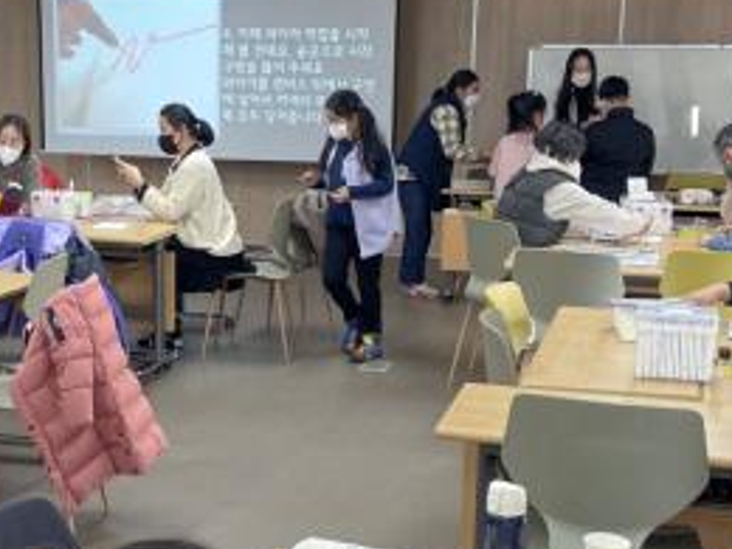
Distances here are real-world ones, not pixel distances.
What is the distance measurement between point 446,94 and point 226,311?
205 centimetres

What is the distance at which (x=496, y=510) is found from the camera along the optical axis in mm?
2407

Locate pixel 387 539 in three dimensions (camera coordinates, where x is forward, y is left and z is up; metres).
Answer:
(4.43, -0.07, -0.93)

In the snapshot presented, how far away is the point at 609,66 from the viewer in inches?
404

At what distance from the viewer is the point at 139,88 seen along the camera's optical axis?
36.4ft

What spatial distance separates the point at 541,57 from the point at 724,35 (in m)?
1.38

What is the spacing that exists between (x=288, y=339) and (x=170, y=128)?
1.52 metres

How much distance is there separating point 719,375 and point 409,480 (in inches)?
66.2

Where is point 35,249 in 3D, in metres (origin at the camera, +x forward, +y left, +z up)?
(5.58, 1.46, 0.11)

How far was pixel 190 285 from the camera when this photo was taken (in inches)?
279

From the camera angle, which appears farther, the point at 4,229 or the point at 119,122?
the point at 119,122

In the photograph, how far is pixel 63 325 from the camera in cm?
367

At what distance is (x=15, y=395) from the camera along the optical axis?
370cm

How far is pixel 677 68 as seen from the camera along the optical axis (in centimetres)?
1013

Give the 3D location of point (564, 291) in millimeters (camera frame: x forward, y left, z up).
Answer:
(5518, -836, -77)

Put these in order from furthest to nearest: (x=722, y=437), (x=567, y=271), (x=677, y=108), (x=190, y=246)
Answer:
(x=677, y=108) > (x=190, y=246) > (x=567, y=271) > (x=722, y=437)

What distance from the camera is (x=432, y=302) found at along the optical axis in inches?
363

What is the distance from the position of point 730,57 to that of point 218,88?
408cm

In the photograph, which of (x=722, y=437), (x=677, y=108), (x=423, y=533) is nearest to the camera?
(x=722, y=437)

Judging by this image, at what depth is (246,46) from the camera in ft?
35.4

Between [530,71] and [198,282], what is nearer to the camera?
[198,282]

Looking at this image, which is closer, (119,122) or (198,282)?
(198,282)

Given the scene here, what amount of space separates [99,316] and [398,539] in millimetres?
1360
